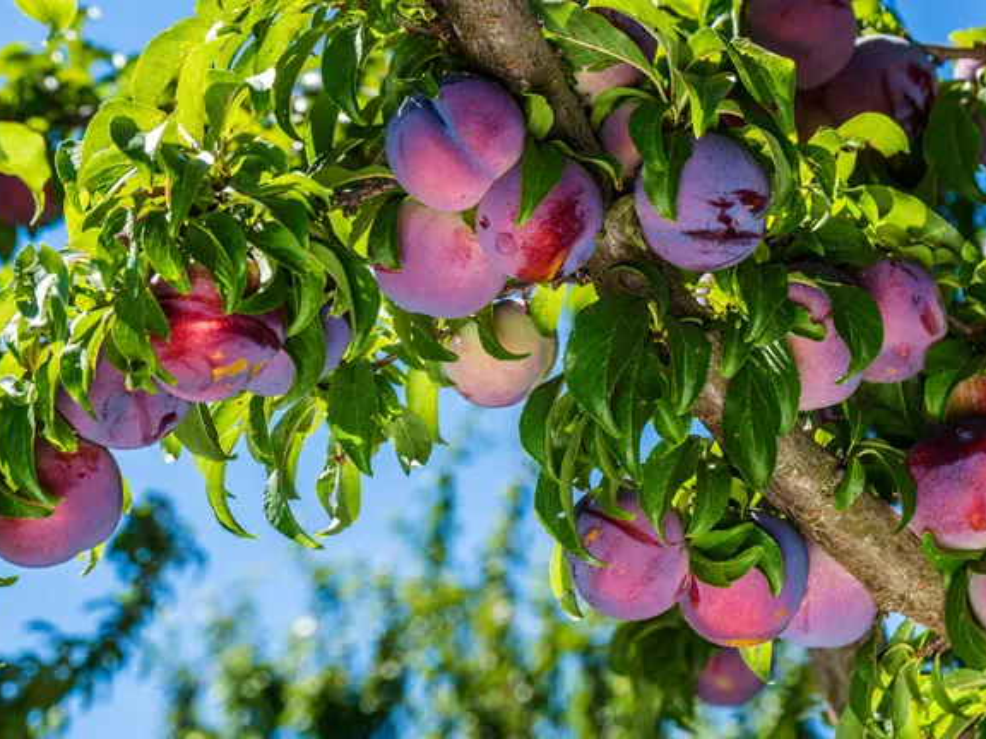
Operator: how far away is the fruit with bloom coating located at (x=71, y=514) from the camera in this shot
(A) 696 millimeters (B) 1211 millimeters
Robot: (A) 696 millimeters
Operator: So how far away from us is the surface at (x=502, y=120) in this picture?
(A) 1136 millimeters (B) 212 millimeters (C) 371 millimeters (D) 649 millimeters
Robot: (D) 649 millimeters
Operator: What distance separates the surface at (x=550, y=235) from the fruit with bloom coating located at (x=71, y=514)?
(A) 192 millimeters (B) 1191 millimeters (C) 353 millimeters (D) 648 millimeters
Robot: (A) 192 millimeters
Operator: How far back from the lens is the surface at (x=223, y=212)?
(A) 1748 millimeters (B) 1055 millimeters (C) 637 millimeters (D) 2896 millimeters
Robot: (C) 637 millimeters
